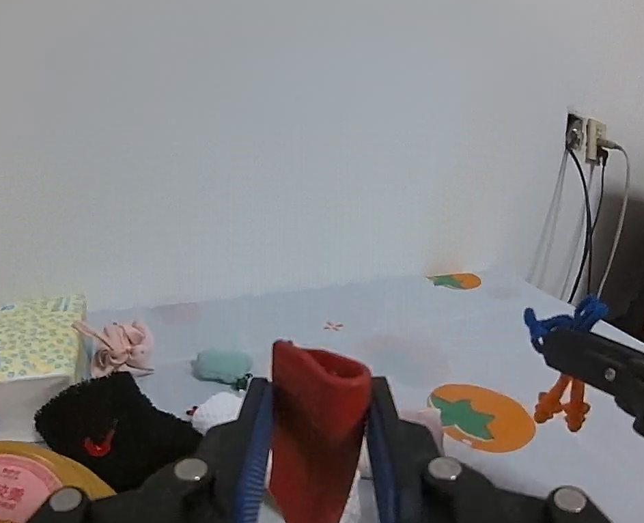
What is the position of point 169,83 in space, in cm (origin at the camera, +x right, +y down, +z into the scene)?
(-14.6, -17.3, 36.0)

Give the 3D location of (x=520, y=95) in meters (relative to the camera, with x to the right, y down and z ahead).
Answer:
(0.315, -0.268, 0.580)

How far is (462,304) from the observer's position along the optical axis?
508 mm

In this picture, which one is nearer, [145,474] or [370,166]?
[145,474]

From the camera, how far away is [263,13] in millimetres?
374

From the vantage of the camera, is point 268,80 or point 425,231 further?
point 425,231

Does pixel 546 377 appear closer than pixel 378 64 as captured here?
Yes

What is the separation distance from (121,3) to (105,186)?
0.182 metres

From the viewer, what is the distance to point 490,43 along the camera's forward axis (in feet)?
1.701

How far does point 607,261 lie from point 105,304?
1019mm

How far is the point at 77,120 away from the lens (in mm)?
330

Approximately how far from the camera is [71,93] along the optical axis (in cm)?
31.8

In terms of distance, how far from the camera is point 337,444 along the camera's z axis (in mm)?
107

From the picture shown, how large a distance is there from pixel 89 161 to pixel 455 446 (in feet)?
1.292

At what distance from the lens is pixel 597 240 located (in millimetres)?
808

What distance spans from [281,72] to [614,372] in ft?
1.310

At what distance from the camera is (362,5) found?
0.419 metres

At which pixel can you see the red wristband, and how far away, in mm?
(318, 449), 107 mm

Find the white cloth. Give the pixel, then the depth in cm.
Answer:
[220, 408], 21.8 cm
